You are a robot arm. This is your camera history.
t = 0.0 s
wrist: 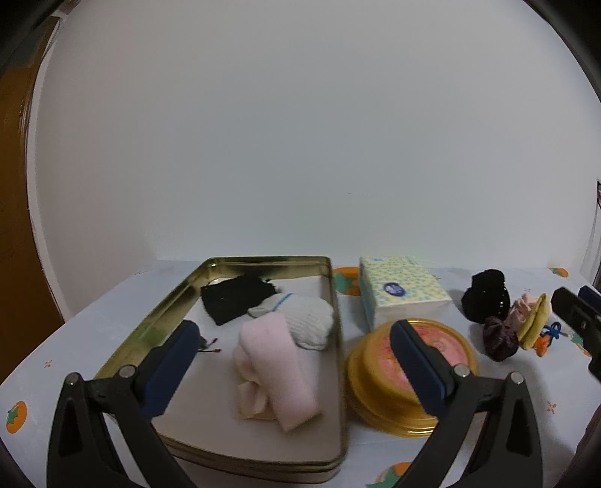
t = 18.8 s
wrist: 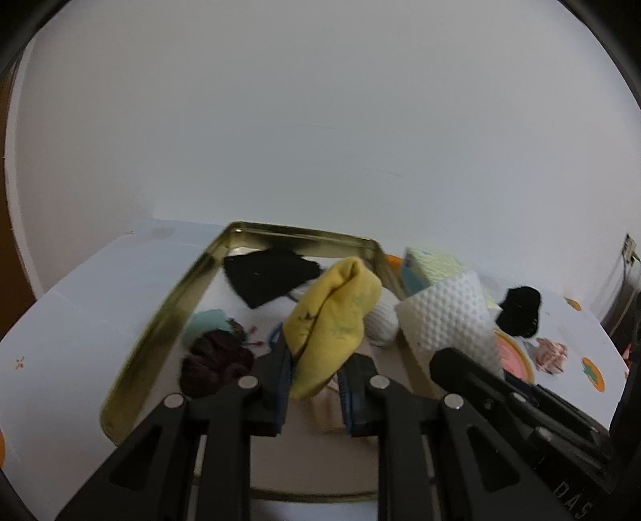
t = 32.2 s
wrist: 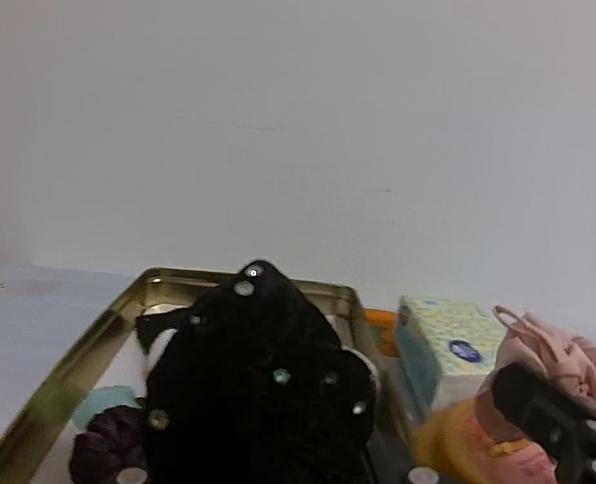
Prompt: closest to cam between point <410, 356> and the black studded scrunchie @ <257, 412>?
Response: The black studded scrunchie @ <257, 412>.

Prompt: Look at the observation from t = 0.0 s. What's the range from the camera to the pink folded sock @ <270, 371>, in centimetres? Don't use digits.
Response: Sixteen centimetres.

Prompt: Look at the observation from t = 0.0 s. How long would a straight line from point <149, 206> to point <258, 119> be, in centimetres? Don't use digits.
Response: Thirty centimetres.

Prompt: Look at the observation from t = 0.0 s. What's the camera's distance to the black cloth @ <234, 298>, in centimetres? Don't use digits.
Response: Twenty-eight centimetres.

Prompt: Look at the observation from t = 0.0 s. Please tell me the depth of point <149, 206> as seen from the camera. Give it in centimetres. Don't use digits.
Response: Forty-three centimetres.

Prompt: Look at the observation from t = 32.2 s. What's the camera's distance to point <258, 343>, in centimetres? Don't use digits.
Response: Eight centimetres.

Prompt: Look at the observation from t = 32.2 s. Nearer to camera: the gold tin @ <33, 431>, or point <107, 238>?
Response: The gold tin @ <33, 431>.

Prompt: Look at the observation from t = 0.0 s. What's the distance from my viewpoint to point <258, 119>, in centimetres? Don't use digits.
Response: Thirty-three centimetres.

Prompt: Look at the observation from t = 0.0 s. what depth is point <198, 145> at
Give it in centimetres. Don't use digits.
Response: Thirty-seven centimetres.

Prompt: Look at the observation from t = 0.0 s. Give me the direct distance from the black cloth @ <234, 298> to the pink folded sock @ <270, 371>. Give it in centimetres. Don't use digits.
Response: Thirteen centimetres.

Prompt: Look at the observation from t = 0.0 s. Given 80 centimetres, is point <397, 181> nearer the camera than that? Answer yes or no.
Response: Yes.

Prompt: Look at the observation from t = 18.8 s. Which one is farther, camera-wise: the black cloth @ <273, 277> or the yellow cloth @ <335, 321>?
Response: The black cloth.

